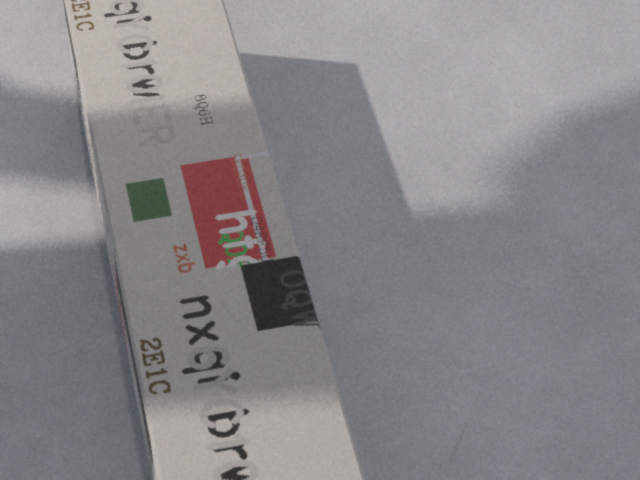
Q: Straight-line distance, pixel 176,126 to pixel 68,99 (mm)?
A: 72 mm
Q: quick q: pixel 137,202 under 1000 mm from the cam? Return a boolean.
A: true
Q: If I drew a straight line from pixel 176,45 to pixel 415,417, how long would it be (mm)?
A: 127 mm
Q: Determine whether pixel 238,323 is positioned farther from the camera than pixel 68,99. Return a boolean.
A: false
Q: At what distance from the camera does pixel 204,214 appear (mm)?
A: 417 mm
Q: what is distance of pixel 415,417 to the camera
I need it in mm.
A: 421 mm
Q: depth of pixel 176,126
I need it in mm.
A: 438 mm
